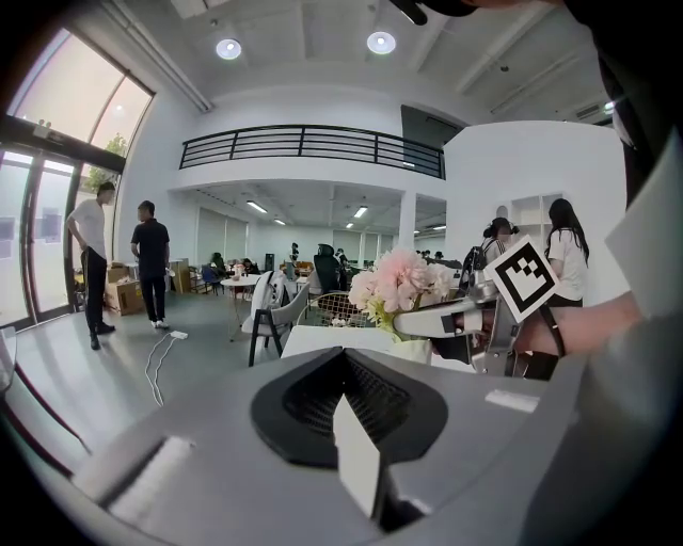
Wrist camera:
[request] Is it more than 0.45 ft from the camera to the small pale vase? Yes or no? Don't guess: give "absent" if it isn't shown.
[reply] Yes.
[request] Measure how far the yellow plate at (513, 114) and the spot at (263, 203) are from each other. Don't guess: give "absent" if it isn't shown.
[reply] absent
